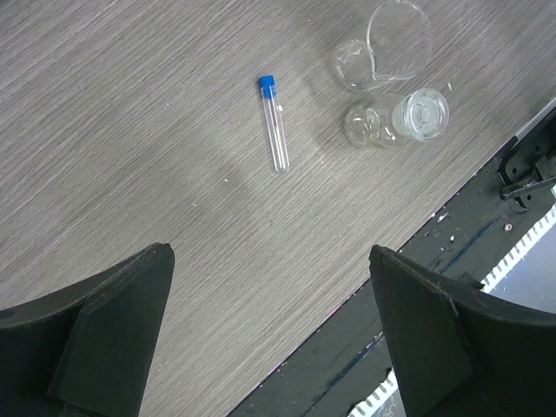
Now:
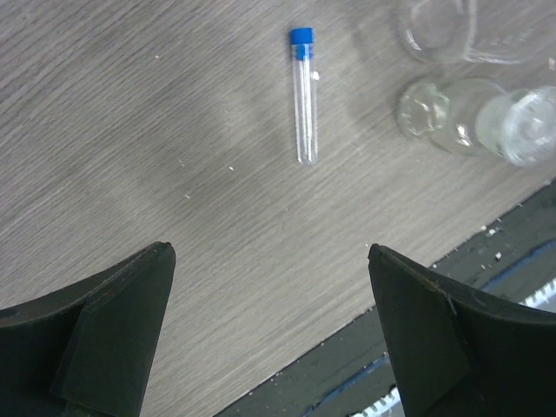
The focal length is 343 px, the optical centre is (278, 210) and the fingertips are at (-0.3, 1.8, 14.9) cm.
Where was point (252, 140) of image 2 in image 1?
[239, 157]
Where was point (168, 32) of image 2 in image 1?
[174, 87]
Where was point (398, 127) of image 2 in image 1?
[347, 139]
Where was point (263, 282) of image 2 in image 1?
[260, 274]
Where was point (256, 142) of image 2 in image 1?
[242, 159]
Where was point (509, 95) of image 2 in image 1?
[405, 98]
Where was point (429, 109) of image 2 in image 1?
[363, 120]
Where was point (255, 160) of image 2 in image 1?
[243, 172]
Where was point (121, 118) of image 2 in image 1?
[143, 148]
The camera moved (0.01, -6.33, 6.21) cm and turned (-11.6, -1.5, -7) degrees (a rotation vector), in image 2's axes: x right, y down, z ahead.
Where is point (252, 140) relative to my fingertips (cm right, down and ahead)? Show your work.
Same point in image 1: (239, 157)
Lens distortion: small
Without the rotation = (239, 157) rotated by (11.6, 1.5, 7) degrees = (258, 79)
Parallax in y = 79 − 140 = -61 px
Pixels from centre = 79 − 210 = -131 px
Depth = (focal length × move down − pixels from centre × move ahead) / parallax = (343 × (-6.33) − (-131) × 6.21) / (-61) = (-2171.19 − (-813.51)) / (-61) = -1357.68 / (-61) = 22.3 cm
Right of the camera = (x − centre x) × depth / focal length = (252 − 278) × 22.3 / 343 = -1.7 cm
Down from the camera = (y − centre y) × depth / focal length = (140 − 210) × 22.3 / 343 = -4.6 cm
From the fingertips = (right, down, depth) − fingertips = (-1.7, -4.6, 22.3) − (-0.3, 1.8, 14.9) = (-1.4, -6.4, 7.4) cm
Would the fingertips close on that exact spot? no
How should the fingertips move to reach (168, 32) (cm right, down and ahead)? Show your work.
Same point in image 1: (174, 87)
Lens distortion: small
Without the rotation = (174, 87) rotated by (11.6, 1.5, 7) degrees = (195, -10)
Parallax in y = -10 − 32 = -42 px
Pixels from centre = -10 − 210 = -220 px
Depth = (focal length × move down − pixels from centre × move ahead) / parallax = (343 × (-6.33) − (-220) × 6.21) / (-42) = (-2171.19 − (-1366.2)) / (-42) = -804.99 / (-42) = 19.2 cm
Right of the camera ≈ -6.3 cm
Down from the camera ≈ -10.1 cm
From the fingertips = (right, down, depth) − fingertips = (-6.3, -10.1, 19.2) − (-0.3, 1.8, 14.9) = (-6.0, -11.9, 4.3) cm
Would the fingertips close on that exact spot? no
